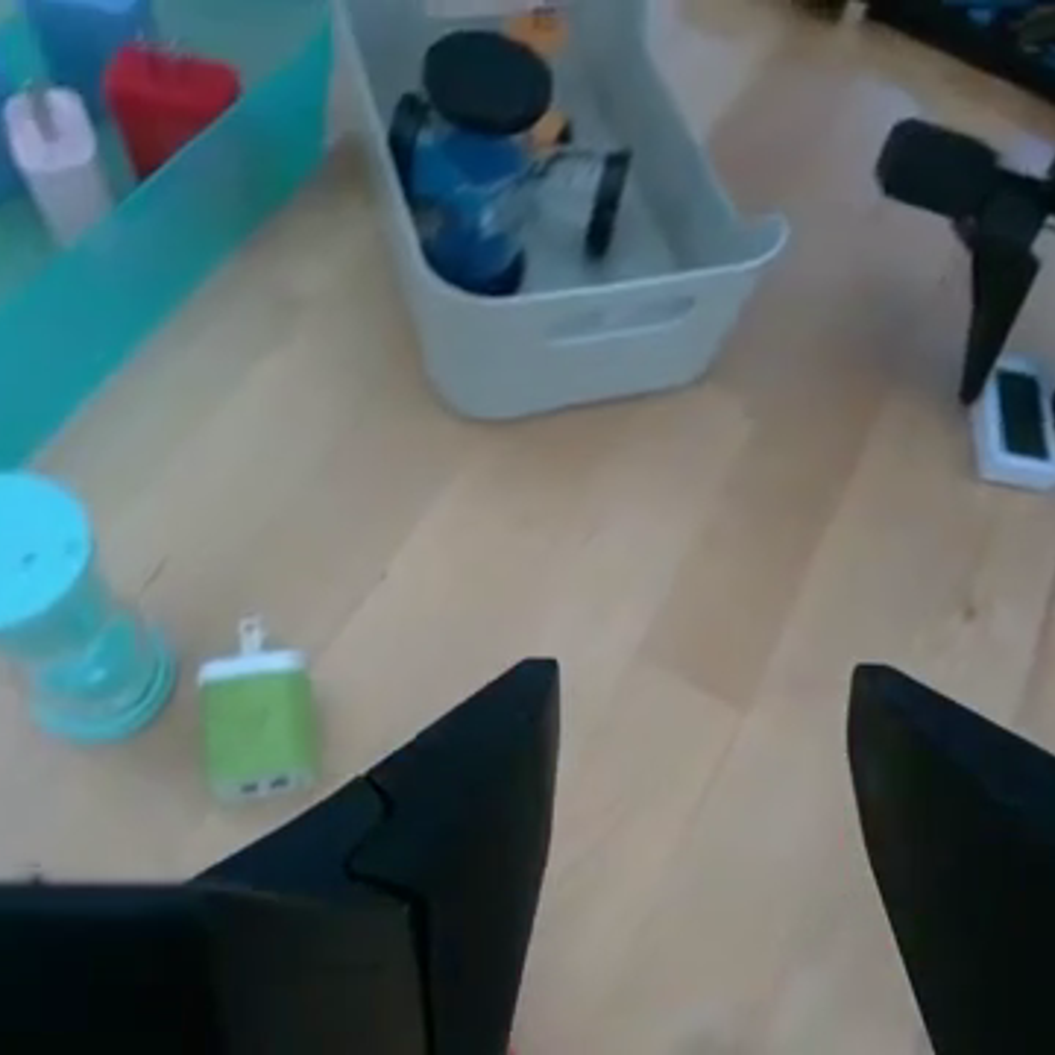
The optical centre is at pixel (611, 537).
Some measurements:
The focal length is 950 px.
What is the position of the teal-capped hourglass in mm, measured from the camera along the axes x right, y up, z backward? -138, -15, -226
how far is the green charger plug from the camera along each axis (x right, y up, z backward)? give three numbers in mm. -108, -55, -285
